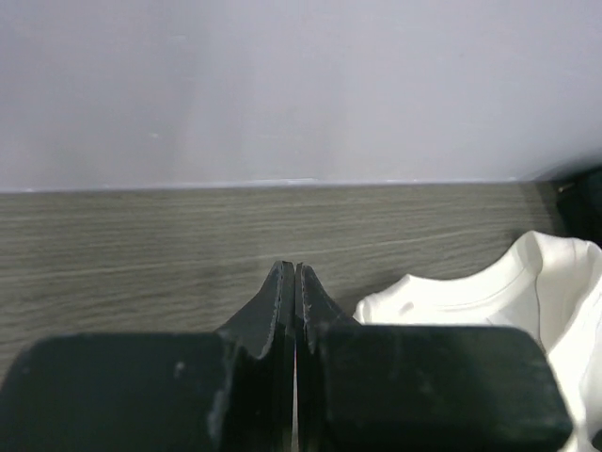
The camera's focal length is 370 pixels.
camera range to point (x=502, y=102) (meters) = 0.183
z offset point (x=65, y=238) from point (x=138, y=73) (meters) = 0.055
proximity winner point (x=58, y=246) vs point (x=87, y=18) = point (x=87, y=18)
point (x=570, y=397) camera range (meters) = 0.213
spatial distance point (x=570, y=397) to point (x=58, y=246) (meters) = 0.290
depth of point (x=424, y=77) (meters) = 0.153
